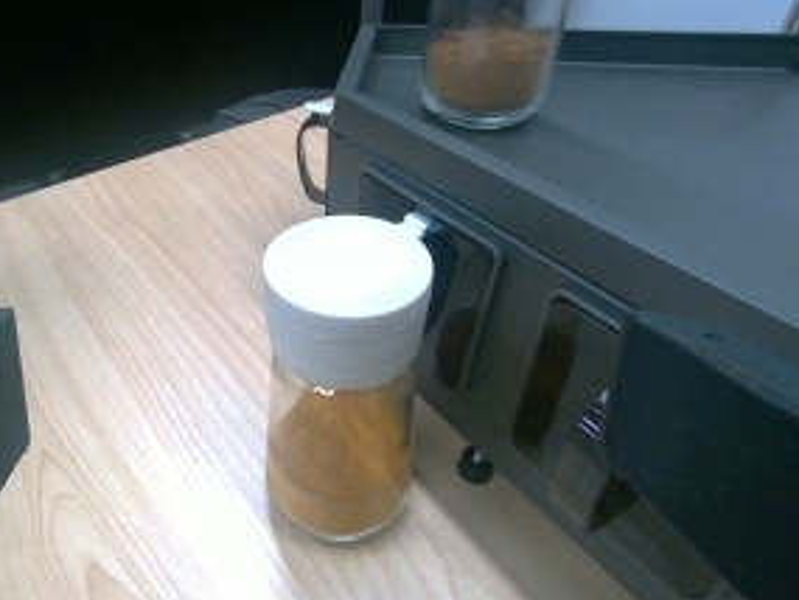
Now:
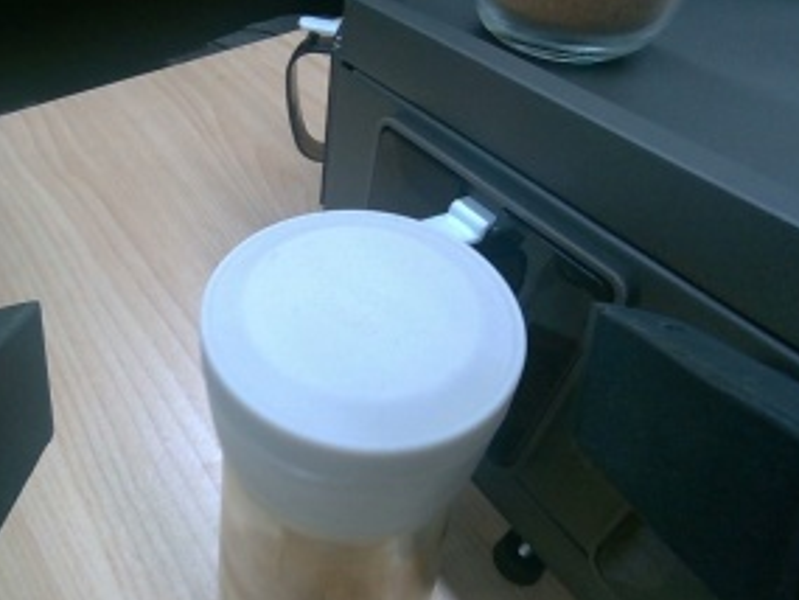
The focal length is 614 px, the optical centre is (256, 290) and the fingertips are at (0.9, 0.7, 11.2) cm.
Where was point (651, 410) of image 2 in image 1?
[503, 250]
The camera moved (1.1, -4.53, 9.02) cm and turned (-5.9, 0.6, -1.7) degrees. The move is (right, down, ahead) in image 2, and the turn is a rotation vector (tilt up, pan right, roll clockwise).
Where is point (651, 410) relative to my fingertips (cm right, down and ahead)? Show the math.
Match in image 1: (503, 250)
Lens distortion: small
Corrected for the turn = (503, 250) rotated by (5.9, -0.6, 1.7) degrees = (500, 194)
Disparity in y = 194 - 410 = -216 px
Pixels from centre = 194 - 290 = -96 px
Depth = (focal length · move down - pixels from centre · move ahead) / disparity = (614 · (-4.53) - (-96) · 9.02) / (-216) = (-2781.42 - (-865.92)) / (-216) = -1915.5 / (-216) = 8.9 cm
Right of the camera = (x - centre x) · depth / focal length = (651 - 256) · 8.9 / 614 = 5.7 cm
Down from the camera = (y - centre y) · depth / focal length = (410 - 290) · 8.9 / 614 = 1.7 cm
From the fingertips = (right, down, depth) - fingertips = (5.7, 1.7, 8.9) - (0.9, 0.7, 11.2) = (4.8, 1.0, -2.3) cm
If I closed now, would that point be between the fingertips? maybe
